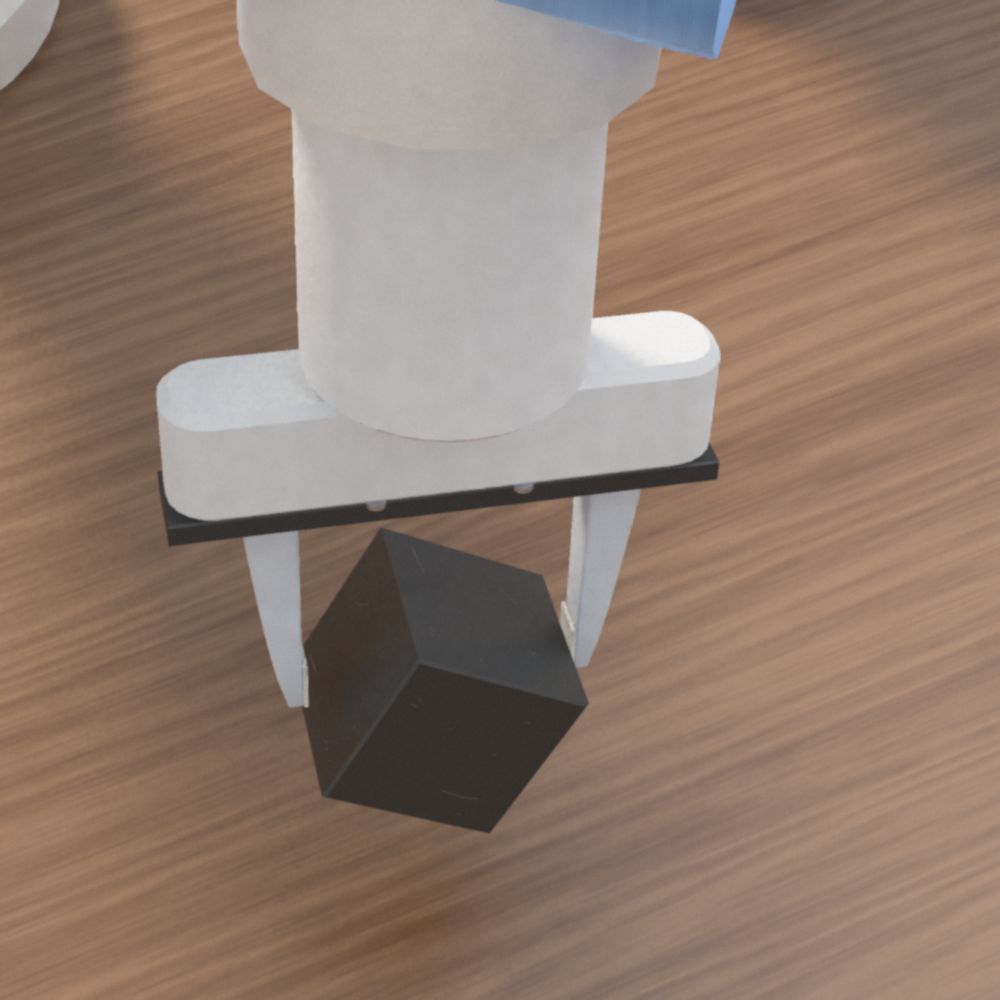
Which one is more in the foreground, the cube located at (437, 684) or the spot at pixel (973, 478)?

cube located at (437, 684)

Depth difference? the spot at pixel (290, 312) vs. the spot at pixel (555, 399). Report lengths in cm.

26.0

From the camera's point of view, is the spot at pixel (593, 530) more than 30 centimeters away? Return a boolean.

true

How far is it from the spot at pixel (593, 530) over to the cube located at (437, 684) (cm)?

5.2

what depth is the spot at pixel (268, 213) at
Report lengths in cm.

72.0

The spot at pixel (694, 935) or the spot at pixel (339, 735): which one is farther away from the camera?

spot at pixel (694, 935)

How far apart are the spot at pixel (268, 213) and the spot at pixel (555, 399) in real space, point to point (cm)?

30.4

